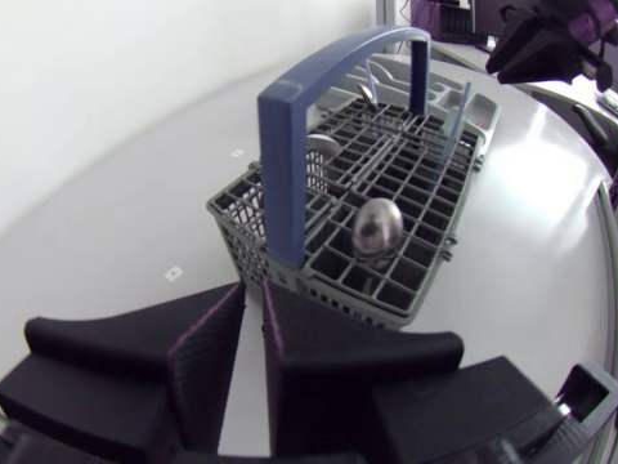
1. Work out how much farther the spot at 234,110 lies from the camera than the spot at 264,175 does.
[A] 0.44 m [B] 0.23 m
A
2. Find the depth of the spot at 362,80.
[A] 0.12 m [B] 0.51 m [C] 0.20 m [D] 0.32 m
B
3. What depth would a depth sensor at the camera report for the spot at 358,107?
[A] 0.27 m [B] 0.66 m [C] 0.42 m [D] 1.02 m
A
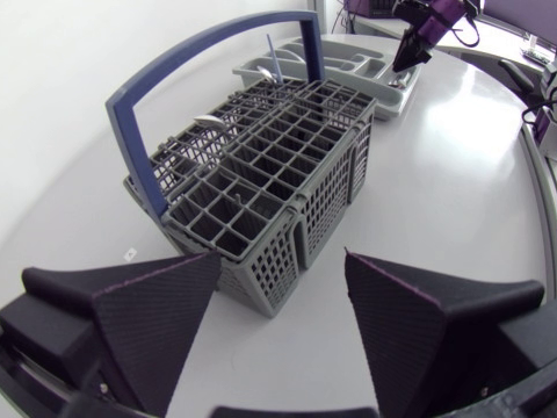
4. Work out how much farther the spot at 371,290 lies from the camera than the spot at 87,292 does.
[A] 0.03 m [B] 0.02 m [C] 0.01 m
A
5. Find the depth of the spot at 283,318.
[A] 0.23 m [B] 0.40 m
A
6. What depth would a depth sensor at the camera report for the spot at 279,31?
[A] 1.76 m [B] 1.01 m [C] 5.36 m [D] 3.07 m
B
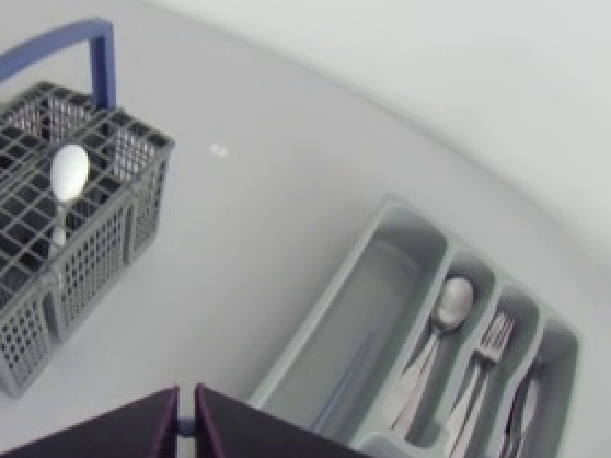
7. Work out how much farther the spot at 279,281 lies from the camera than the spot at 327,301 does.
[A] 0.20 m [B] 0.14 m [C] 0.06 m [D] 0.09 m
C
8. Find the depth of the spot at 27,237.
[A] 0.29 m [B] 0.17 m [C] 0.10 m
A
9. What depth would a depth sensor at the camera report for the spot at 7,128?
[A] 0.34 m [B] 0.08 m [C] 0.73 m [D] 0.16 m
A
